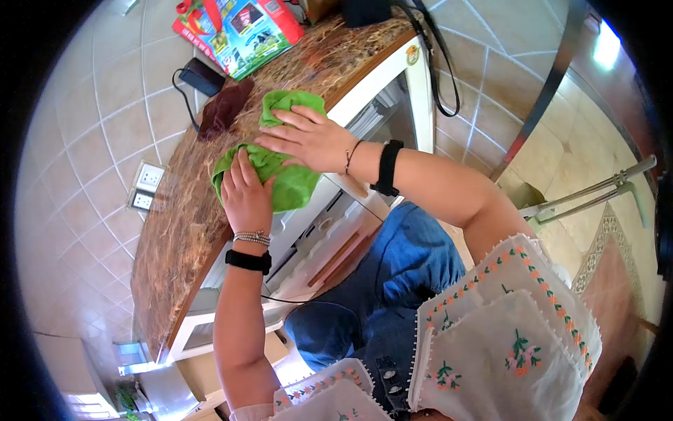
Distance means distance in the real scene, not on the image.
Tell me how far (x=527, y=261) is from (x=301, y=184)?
14.82 inches

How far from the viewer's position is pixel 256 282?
29.4 centimetres

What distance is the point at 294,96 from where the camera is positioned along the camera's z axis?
26.2 centimetres

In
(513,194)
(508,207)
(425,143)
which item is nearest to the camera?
(508,207)

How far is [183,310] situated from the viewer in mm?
394

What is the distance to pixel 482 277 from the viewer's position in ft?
0.687

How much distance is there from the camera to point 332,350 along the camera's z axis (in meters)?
0.564

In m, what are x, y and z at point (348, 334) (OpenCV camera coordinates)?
(0.013, 0.314, 0.569)

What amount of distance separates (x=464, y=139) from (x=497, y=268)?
58.7 cm

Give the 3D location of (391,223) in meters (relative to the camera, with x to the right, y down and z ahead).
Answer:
(0.136, -0.007, 0.607)

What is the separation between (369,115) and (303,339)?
2.297ft

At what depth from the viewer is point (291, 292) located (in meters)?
0.799

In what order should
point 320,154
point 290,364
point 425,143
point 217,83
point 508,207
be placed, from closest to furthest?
point 508,207, point 320,154, point 217,83, point 425,143, point 290,364

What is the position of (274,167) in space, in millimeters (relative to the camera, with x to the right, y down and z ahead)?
(-110, -92, 319)

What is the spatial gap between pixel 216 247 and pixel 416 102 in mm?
587

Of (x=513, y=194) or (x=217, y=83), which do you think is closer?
(x=217, y=83)

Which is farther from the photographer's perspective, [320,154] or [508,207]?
[320,154]

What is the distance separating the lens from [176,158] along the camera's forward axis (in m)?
0.454

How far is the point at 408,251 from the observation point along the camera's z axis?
0.529 m

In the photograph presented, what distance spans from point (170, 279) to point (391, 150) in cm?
54.6

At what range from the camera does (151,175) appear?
472 mm

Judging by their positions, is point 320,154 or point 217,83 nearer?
point 320,154

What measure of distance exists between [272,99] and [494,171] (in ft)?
2.271
